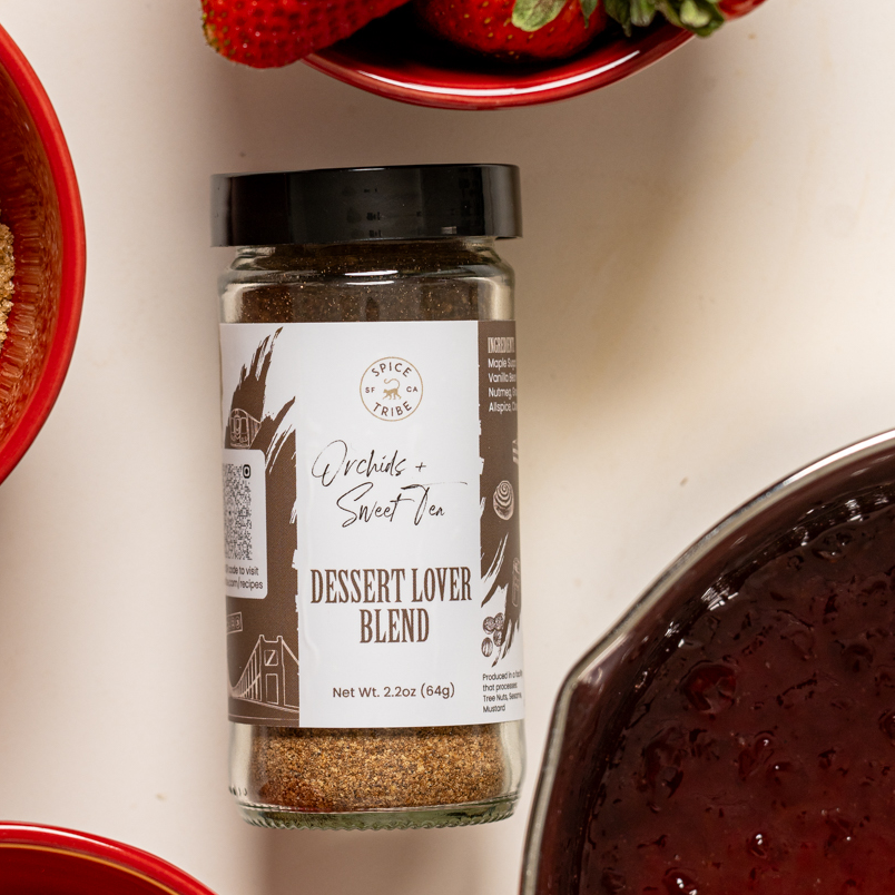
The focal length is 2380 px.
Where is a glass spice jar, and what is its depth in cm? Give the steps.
Pixel: (369, 493)
Opposite edges: (364, 169), (379, 826)
Span in the image = √((379 − 364)² + (826 − 169)²) = 657 px
True span ≈ 10.7 cm
Distance = focal length × true span ÷ span in the image = 2380 × 10.7 ÷ 657 = 38.8 cm
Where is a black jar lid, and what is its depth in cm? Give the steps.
Pixel: (366, 204)
Opposite edges: (212, 210), (520, 199)
Span in the image = √((520 − 212)² + (210 − 199)²) = 308 px
True span ≈ 5.0 cm
Distance = focal length × true span ÷ span in the image = 2380 × 5.0 ÷ 308 = 38.6 cm
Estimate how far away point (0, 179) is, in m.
0.416
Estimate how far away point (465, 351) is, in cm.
38.6
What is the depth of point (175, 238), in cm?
43.0
